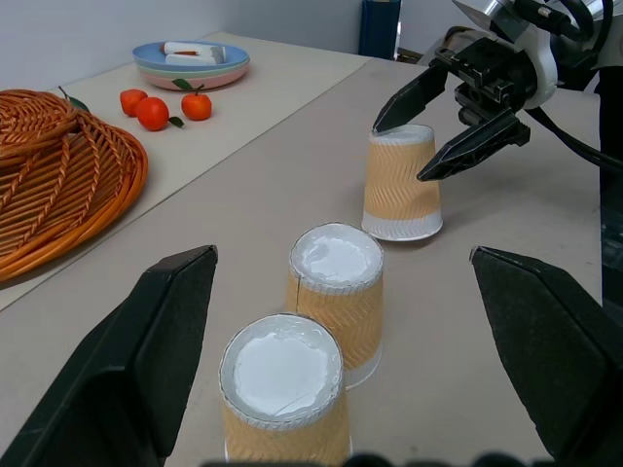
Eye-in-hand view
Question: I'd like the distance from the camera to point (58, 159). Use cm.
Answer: 32.4

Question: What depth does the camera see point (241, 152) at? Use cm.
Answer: 45.9

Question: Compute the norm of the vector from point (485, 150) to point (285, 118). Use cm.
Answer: 32.7

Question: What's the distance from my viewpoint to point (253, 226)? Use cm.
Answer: 35.4

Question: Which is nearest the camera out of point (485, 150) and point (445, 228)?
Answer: point (485, 150)

